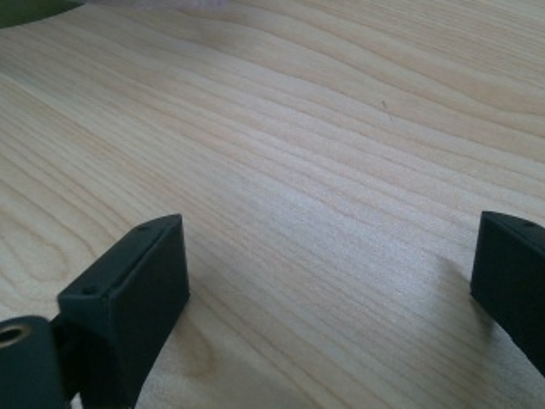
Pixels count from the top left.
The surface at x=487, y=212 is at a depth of 7.9 cm.
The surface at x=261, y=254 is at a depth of 10.9 cm.
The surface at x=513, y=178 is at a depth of 11.7 cm.
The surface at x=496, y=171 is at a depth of 11.8 cm.
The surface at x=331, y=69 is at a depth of 14.5 cm.
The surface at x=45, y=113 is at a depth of 14.1 cm.
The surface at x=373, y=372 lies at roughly 9.2 cm from the camera.
